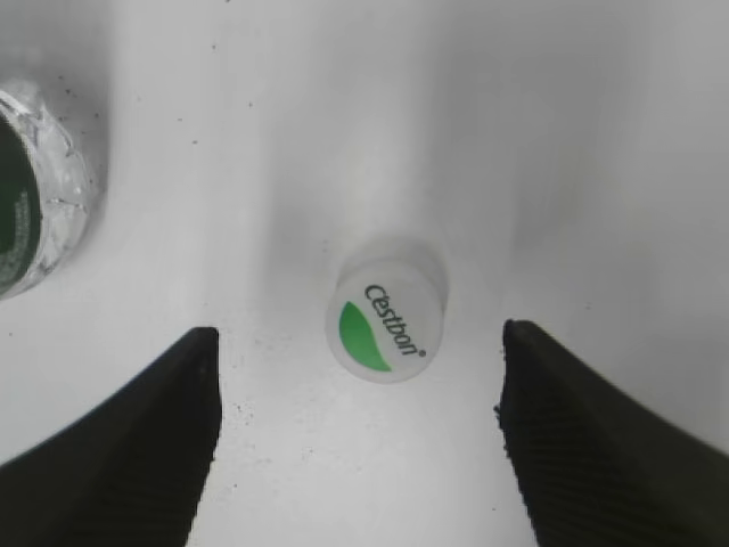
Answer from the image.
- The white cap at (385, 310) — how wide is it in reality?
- 3.1 cm.
